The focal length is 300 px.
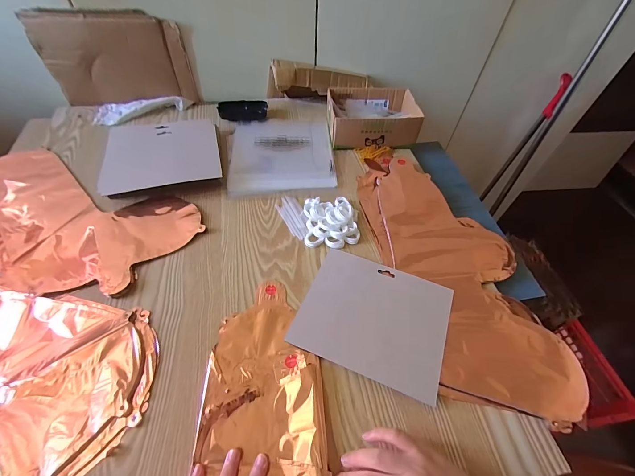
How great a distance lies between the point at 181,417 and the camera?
0.329 metres

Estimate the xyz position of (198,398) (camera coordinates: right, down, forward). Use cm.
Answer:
(-13.6, 18.4, 33.7)

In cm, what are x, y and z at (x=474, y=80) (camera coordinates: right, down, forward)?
(45.2, -45.2, 84.9)

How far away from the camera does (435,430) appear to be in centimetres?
32.8

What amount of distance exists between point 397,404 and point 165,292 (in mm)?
338

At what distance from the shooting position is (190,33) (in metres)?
0.637

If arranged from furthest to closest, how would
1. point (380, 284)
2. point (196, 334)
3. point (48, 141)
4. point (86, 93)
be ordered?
point (86, 93) → point (48, 141) → point (380, 284) → point (196, 334)

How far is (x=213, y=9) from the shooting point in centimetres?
61.9

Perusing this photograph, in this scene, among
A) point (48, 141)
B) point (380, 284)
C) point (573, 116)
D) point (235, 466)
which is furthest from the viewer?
point (573, 116)

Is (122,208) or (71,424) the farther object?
(122,208)

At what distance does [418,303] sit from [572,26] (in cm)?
86.4

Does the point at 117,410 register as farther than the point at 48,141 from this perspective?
No

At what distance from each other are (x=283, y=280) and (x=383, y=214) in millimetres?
209

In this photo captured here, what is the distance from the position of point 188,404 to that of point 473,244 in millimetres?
444

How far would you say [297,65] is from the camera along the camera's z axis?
701mm

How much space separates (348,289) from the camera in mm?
433

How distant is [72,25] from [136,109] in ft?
0.567

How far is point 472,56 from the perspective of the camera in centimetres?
81.9

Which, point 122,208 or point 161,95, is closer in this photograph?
point 122,208

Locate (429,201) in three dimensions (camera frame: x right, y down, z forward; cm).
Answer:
(19.8, -6.4, 52.3)

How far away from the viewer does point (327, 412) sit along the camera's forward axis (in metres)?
0.336

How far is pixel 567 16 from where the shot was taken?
0.730 metres

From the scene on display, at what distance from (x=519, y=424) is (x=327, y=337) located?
0.237 metres
